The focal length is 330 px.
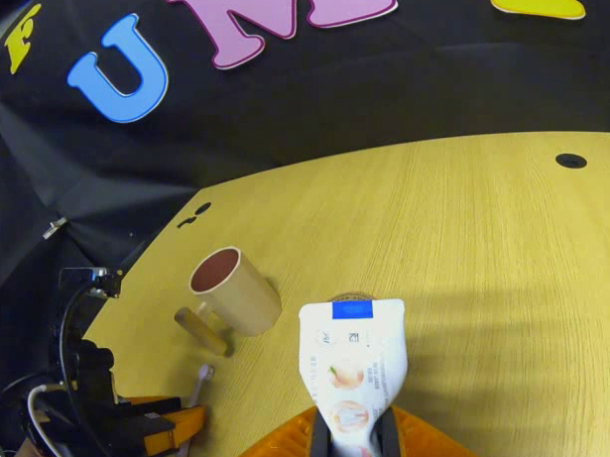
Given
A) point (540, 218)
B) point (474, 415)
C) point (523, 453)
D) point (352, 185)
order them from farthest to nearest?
1. point (352, 185)
2. point (540, 218)
3. point (474, 415)
4. point (523, 453)

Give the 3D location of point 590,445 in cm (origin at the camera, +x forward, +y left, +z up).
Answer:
(10.2, -20.4, -17.2)

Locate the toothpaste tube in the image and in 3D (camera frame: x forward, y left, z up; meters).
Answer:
(351, 354), at (0.116, -0.018, -0.057)

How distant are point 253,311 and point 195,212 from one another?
0.550m

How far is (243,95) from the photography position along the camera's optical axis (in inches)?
24.70

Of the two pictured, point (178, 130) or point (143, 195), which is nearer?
point (178, 130)

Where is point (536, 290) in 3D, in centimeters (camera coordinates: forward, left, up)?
(24.3, -22.3, -6.2)

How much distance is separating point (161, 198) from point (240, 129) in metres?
0.407

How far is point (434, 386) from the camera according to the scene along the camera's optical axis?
220 mm

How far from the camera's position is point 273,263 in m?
0.492

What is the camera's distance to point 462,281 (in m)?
0.299

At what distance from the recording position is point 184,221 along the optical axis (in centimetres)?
83.1

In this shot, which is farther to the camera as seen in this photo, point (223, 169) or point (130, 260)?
point (130, 260)

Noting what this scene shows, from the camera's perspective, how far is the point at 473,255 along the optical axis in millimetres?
319

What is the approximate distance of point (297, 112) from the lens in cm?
63.8

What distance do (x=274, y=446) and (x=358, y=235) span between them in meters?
0.378

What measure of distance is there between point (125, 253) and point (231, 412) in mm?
955

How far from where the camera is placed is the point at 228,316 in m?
0.362
